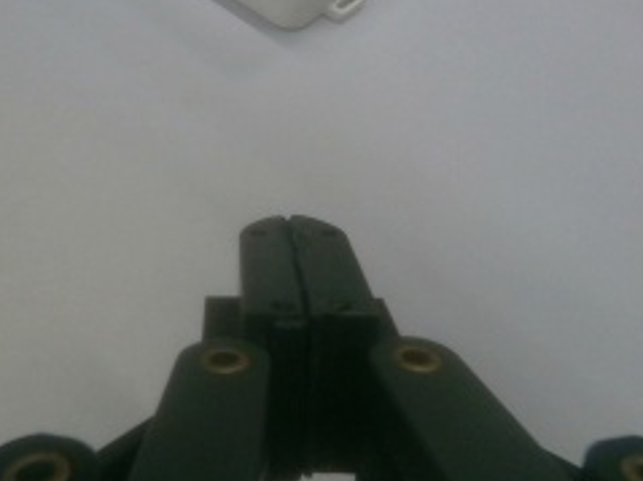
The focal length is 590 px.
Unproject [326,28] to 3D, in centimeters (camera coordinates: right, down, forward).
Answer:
(0.2, -9.8, 27.0)

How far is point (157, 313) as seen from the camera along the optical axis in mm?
188

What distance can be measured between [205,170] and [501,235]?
0.373 feet

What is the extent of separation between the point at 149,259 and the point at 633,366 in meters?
0.167

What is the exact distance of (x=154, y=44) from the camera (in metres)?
0.246

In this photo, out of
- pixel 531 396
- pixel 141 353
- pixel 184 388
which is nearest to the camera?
pixel 184 388

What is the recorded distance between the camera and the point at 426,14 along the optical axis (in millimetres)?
287

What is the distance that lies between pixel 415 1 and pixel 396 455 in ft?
0.874

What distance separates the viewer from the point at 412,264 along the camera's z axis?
8.51 inches

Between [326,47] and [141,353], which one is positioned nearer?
[141,353]

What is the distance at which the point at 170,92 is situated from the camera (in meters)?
0.234

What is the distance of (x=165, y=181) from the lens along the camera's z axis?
0.699 ft

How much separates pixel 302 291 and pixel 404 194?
0.483 feet

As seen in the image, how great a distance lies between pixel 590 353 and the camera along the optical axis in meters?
0.213

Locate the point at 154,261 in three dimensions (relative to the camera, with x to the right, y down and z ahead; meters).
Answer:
(-0.058, 0.007, 0.197)

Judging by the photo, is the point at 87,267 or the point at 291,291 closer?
the point at 291,291

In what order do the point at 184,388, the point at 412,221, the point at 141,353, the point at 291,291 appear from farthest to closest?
the point at 412,221
the point at 141,353
the point at 291,291
the point at 184,388

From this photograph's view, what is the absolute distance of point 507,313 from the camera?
0.214m

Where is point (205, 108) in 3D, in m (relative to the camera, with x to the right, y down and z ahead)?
(-0.047, -0.054, 0.234)

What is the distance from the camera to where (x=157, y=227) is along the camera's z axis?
0.667 feet

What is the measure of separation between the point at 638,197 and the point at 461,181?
7.2 cm

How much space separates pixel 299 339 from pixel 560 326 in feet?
0.520
